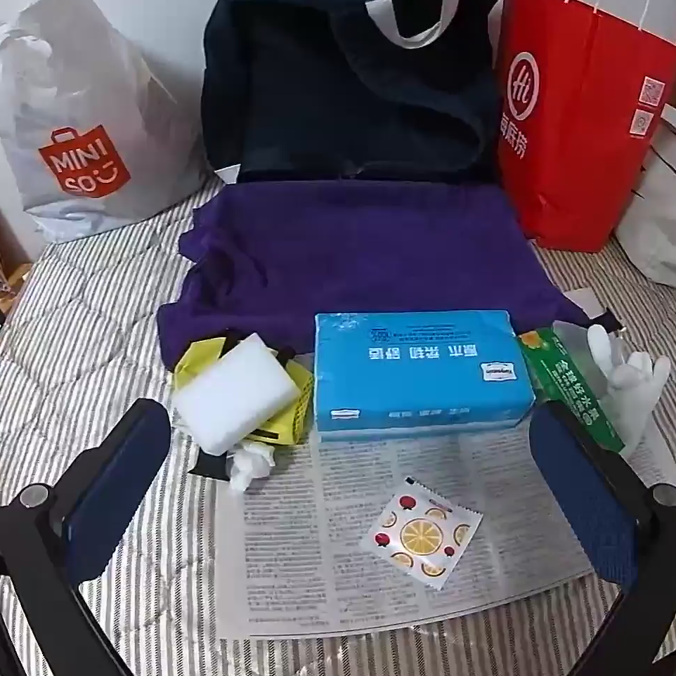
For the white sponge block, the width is 5.3cm.
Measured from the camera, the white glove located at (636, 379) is 30.4cm away.
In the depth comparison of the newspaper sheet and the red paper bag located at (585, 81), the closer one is the newspaper sheet.
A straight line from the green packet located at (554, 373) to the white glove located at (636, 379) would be 9.0cm long.
